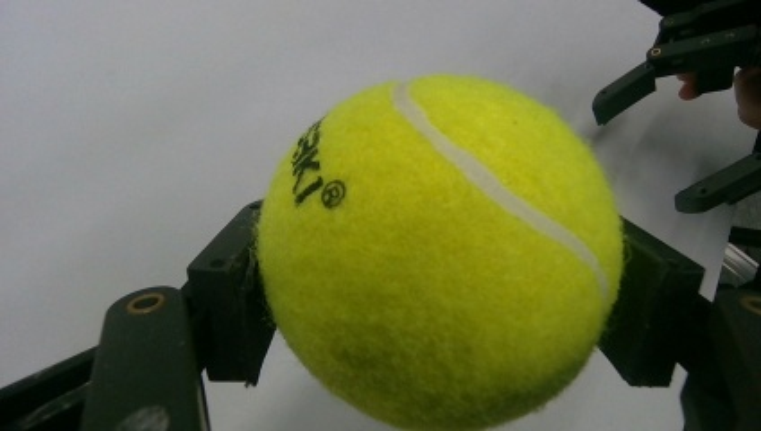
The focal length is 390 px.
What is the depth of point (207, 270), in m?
0.069
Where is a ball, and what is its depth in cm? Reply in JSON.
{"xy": [440, 245], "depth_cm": 4.1}
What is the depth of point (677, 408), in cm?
21.3
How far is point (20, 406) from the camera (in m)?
0.058
